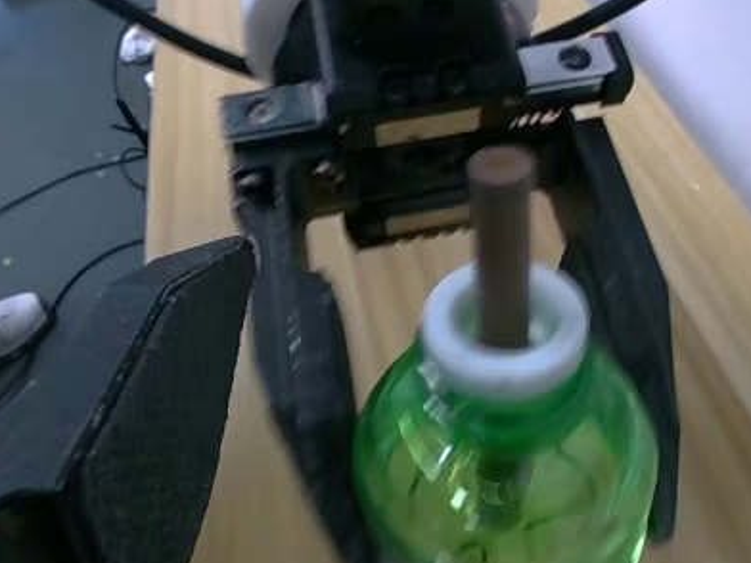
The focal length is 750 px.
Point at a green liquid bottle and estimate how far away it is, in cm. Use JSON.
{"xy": [506, 466], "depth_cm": 9.4}
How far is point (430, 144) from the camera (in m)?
0.146
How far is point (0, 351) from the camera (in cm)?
102.9
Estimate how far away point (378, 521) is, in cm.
10.3
